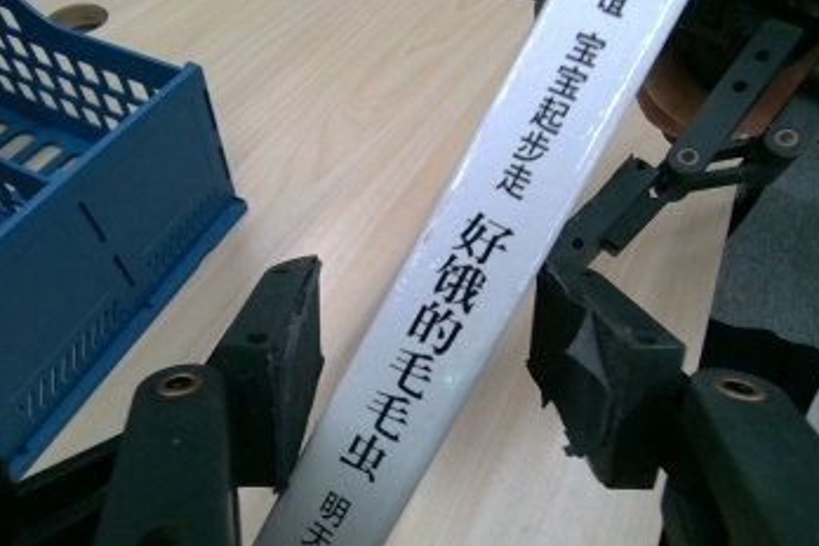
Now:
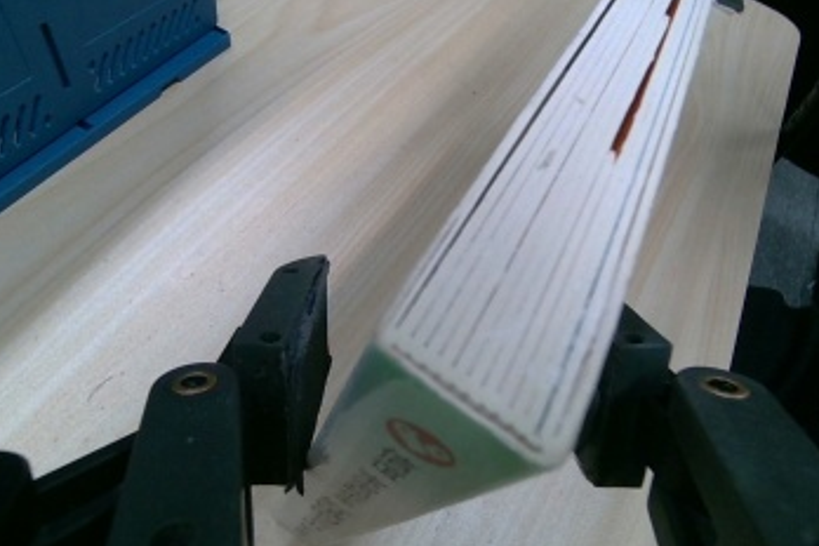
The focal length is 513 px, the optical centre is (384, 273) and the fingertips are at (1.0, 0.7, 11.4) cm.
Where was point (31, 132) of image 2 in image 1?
[113, 324]
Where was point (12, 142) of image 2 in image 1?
[101, 335]
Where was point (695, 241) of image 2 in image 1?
[659, 298]
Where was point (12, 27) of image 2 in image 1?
[95, 266]
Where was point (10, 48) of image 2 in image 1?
[95, 279]
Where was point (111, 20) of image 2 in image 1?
[158, 231]
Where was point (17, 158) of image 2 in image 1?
[105, 345]
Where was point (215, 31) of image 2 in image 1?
[234, 201]
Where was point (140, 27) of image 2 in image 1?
[178, 226]
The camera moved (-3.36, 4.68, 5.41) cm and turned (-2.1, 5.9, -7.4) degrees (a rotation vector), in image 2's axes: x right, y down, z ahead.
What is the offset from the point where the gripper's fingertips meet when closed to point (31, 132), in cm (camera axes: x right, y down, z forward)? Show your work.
Match in image 1: (113, 324)
Lens distortion: small
With the camera's turn undone = (113, 324) rotated by (2.1, -5.9, 7.4) degrees = (39, 267)
Shift in y = 267 - 132 = 135 px
Pixels from centre = 267 - 273 = -6 px
Depth = (focal length * move down - pixels from centre * move ahead) / shift = (513 * 4.68 - (-6) * 5.41) / 135 = (2400.84 - (-32.46)) / 135 = 2433.3 / 135 = 18.0 cm
Right of the camera = (x - centre x) * depth / focal length = (31 - 384) * 18.0 / 513 = -12.4 cm
Down from the camera = (y - centre y) * depth / focal length = (132 - 273) * 18.0 / 513 = -4.9 cm
From the fingertips = (right, down, depth) - fingertips = (-12.4, -4.9, 18.0) - (1.0, 0.7, 11.4) = (-13.4, -5.6, 6.6) cm
Would the fingertips close on that exact spot? no
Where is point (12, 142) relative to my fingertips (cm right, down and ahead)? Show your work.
Match in image 1: (101, 335)
Lens distortion: small
With the camera's turn undone = (101, 335) rotated by (2.1, -5.9, 7.4) degrees = (24, 277)
Shift in y = 277 - 142 = 135 px
Pixels from centre = 277 - 273 = 4 px
Depth = (focal length * move down - pixels from centre * move ahead) / shift = (513 * 4.68 - 4 * 5.41) / 135 = (2400.84 - 21.64) / 135 = 2379.2 / 135 = 17.6 cm
Right of the camera = (x - centre x) * depth / focal length = (12 - 384) * 17.6 / 513 = -12.8 cm
Down from the camera = (y - centre y) * depth / focal length = (142 - 273) * 17.6 / 513 = -4.5 cm
From the fingertips = (right, down, depth) - fingertips = (-12.8, -4.5, 17.6) - (1.0, 0.7, 11.4) = (-13.8, -5.2, 6.2) cm
Would the fingertips close on that exact spot? no
